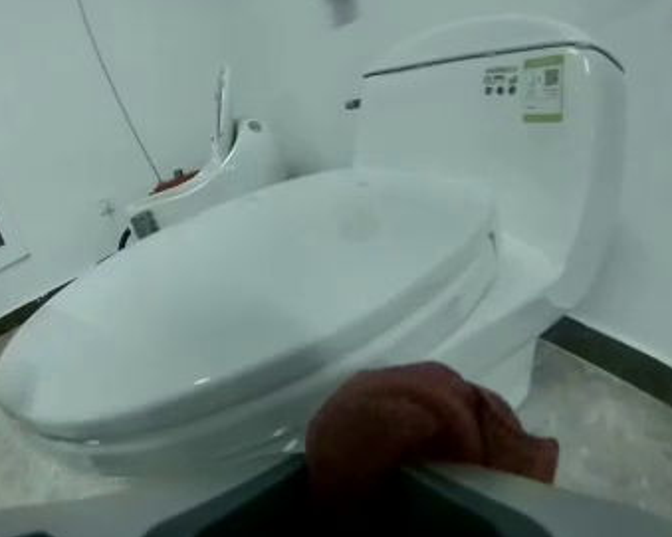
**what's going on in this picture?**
a gripper holds a dark reddish cloth in front of a white toilet with its lid closed, with another white fixture behind it.

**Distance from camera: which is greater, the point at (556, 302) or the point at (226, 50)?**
The farther one is the point at (226, 50).

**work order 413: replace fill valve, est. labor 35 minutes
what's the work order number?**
work order 413

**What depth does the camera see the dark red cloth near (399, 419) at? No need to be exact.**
Looks like 9 centimetres.

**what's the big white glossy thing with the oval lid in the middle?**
toilet

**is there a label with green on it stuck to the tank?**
yes, there's a green and white label on the tank.

